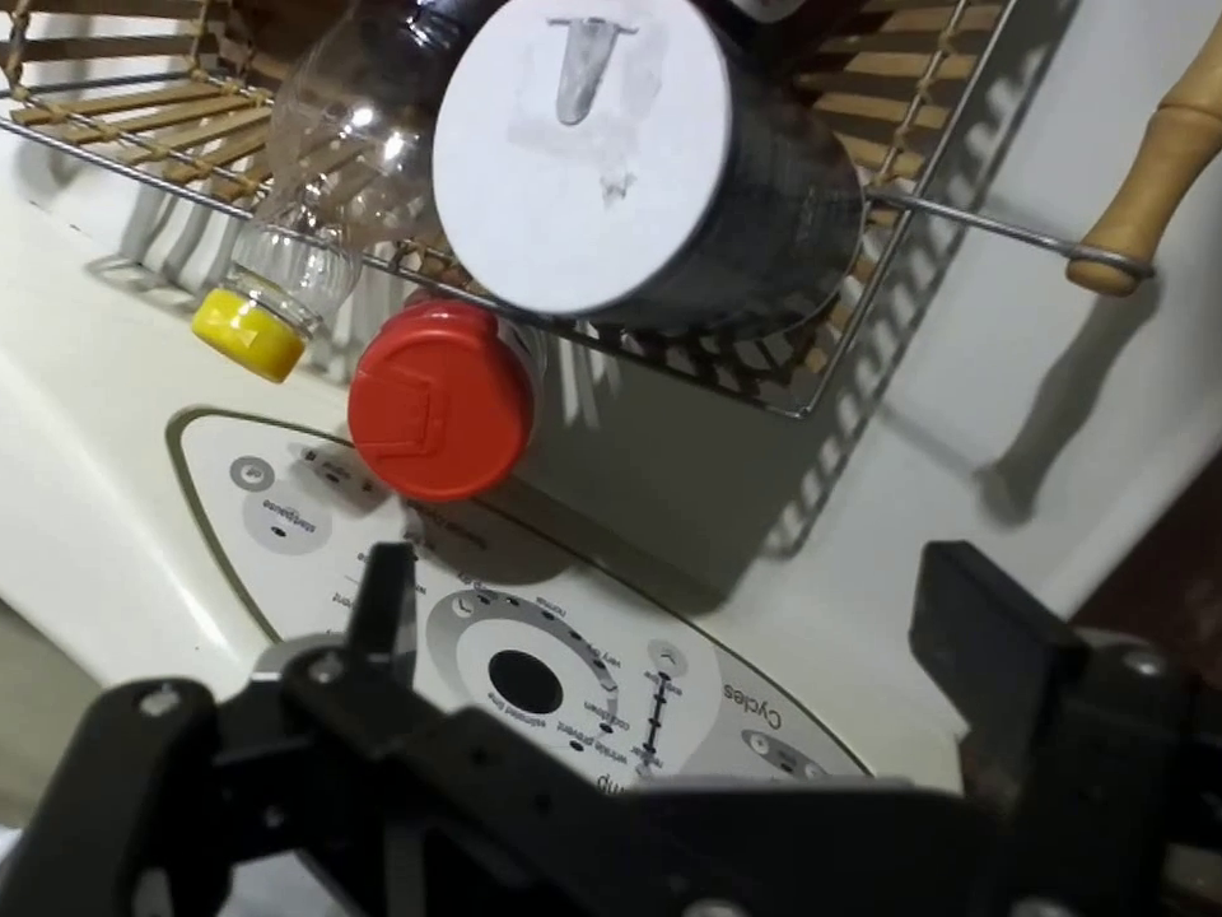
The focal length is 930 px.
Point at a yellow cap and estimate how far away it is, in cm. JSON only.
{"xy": [247, 334], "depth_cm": 29.6}
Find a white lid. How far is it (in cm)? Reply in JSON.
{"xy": [583, 153], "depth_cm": 23.0}
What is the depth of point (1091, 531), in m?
0.446
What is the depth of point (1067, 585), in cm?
45.6
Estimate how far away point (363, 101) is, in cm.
30.9
